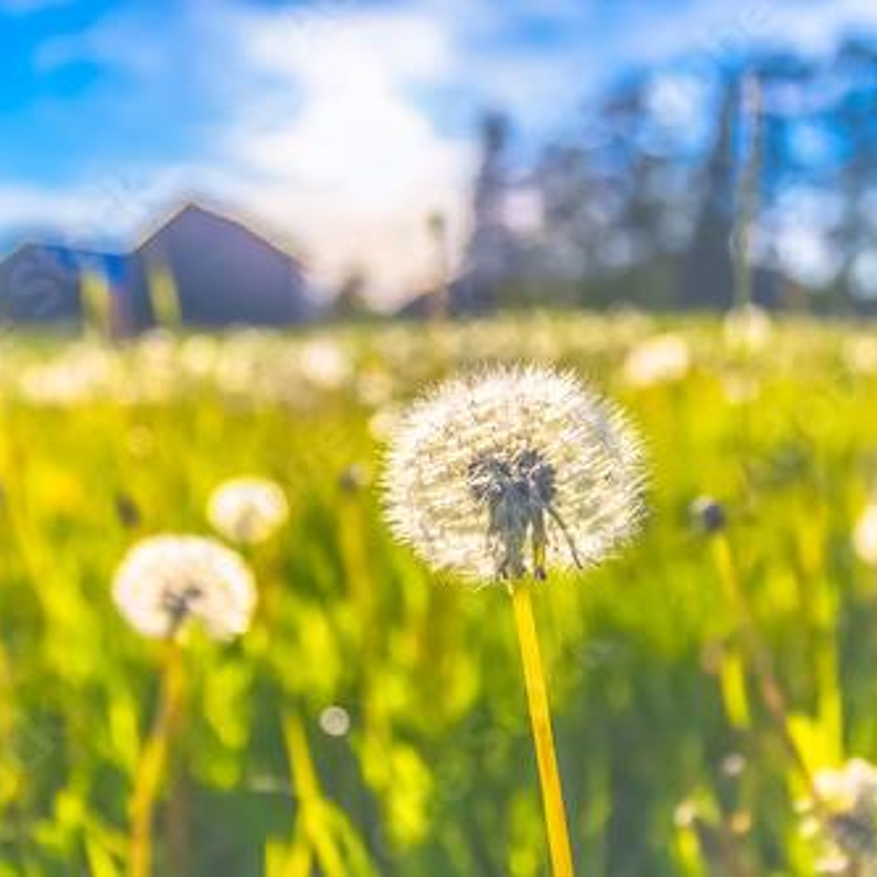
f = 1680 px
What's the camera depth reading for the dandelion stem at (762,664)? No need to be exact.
approximately 22 inches
